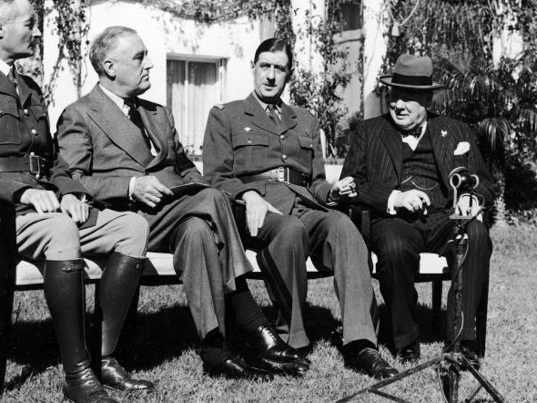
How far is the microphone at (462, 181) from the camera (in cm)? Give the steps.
Opposite edges: (449, 180), (477, 180)
Real size across the view ≈ 11.1 cm
Apparent size = 477 - 449 = 28 px
Focal length ≈ 860 px
Distance = focal length · real size / apparent size = 860 · 11.1 / 28 = 340.9 cm
